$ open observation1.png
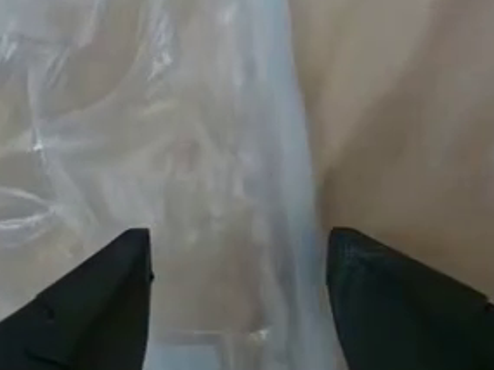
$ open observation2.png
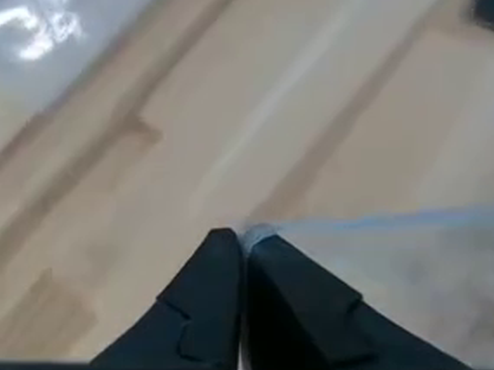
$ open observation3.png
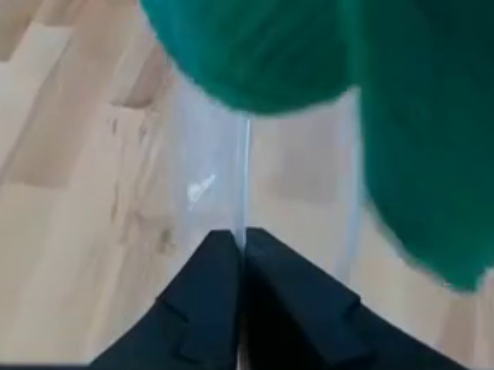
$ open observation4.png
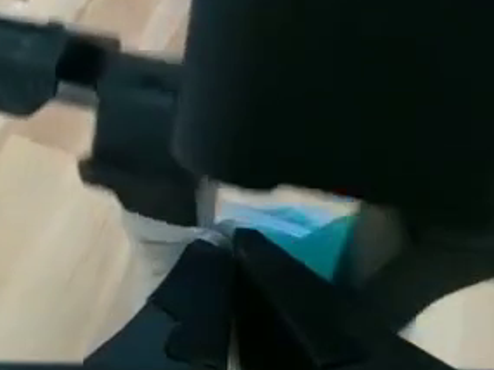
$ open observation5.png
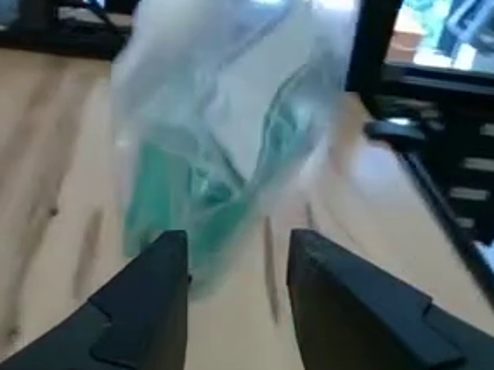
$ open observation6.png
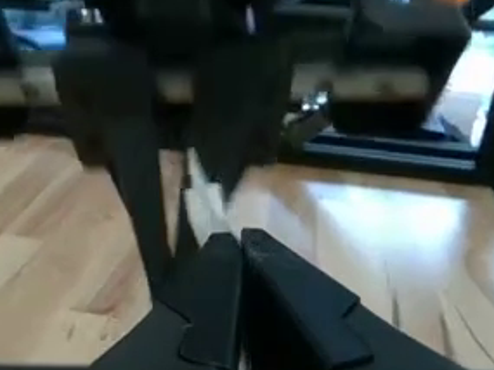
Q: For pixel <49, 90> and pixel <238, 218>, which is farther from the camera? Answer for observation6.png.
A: The farther one is pixel <238, 218>.
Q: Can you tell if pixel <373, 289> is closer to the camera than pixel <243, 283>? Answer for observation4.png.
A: No
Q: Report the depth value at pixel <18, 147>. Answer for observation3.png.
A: It's about 0.393 m away.
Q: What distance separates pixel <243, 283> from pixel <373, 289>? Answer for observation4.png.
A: 0.052 m
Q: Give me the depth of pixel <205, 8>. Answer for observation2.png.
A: It's roughly 0.381 m from the lens.
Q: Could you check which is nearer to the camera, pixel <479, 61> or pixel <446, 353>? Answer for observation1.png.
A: Pixel <446, 353> is closer to the camera.
